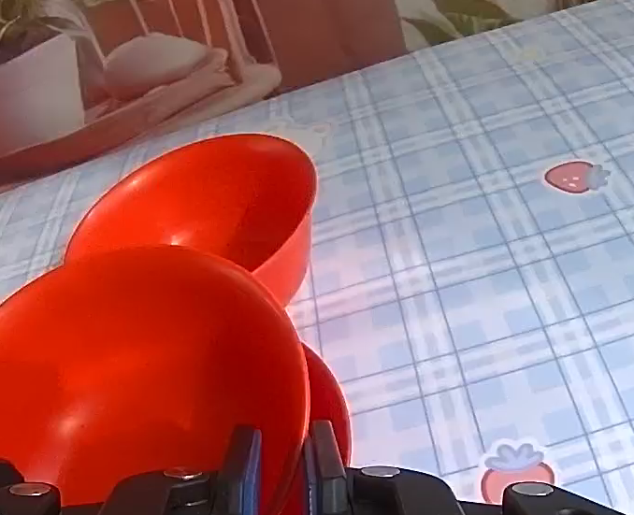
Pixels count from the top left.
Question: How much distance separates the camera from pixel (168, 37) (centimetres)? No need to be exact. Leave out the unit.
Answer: 55

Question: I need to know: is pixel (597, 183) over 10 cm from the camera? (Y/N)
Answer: Y

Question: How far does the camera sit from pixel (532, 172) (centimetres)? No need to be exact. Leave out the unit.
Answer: 33

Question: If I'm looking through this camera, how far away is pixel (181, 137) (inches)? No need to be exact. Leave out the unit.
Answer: 19

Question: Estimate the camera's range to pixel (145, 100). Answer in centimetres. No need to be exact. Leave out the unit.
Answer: 58

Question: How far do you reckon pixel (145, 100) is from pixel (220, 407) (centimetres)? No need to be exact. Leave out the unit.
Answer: 44

